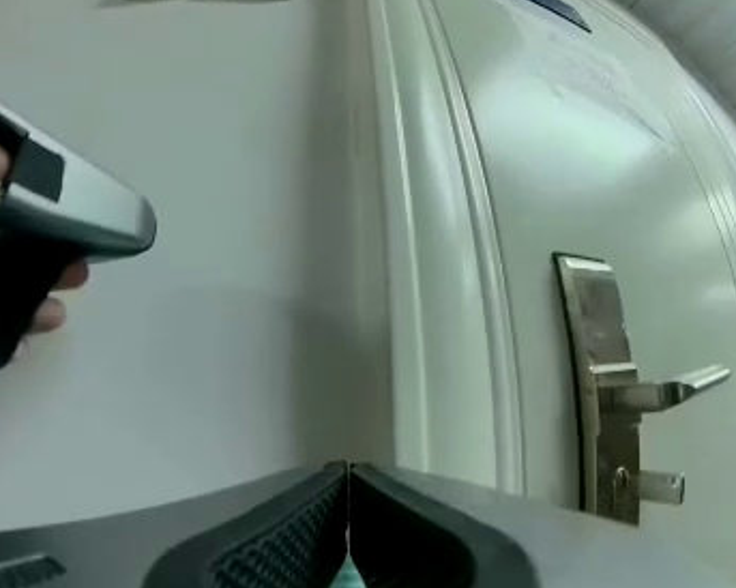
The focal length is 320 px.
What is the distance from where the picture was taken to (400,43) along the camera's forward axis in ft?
0.956

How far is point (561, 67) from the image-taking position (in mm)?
415

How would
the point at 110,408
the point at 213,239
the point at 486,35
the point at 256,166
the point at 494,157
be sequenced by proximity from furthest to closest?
the point at 486,35
the point at 494,157
the point at 256,166
the point at 213,239
the point at 110,408

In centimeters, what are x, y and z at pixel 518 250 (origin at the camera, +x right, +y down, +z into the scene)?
(12.8, -3.7, 26.3)

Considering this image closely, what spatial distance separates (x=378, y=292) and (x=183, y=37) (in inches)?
11.81

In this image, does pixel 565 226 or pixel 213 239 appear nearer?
pixel 213 239

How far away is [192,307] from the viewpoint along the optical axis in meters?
0.174

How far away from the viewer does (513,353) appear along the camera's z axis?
233 mm

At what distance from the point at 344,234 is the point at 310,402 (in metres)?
0.110

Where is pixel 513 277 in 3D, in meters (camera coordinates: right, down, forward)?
(0.119, -0.013, 0.253)

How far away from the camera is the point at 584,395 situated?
9.40 inches

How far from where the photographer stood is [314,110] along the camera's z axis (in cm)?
24.2

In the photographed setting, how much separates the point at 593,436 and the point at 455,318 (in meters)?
0.162

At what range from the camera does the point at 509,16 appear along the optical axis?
430 mm

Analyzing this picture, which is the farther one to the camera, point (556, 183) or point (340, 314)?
point (556, 183)

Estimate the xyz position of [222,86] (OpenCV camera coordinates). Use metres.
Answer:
(-0.117, -0.171, 0.225)

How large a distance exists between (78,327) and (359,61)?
317mm

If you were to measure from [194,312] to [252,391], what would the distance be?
58 millimetres

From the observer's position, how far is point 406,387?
18.1 cm

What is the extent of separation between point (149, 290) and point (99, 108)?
169 mm

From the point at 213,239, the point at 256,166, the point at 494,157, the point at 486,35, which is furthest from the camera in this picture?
the point at 486,35

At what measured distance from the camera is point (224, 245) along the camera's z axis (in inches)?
7.50
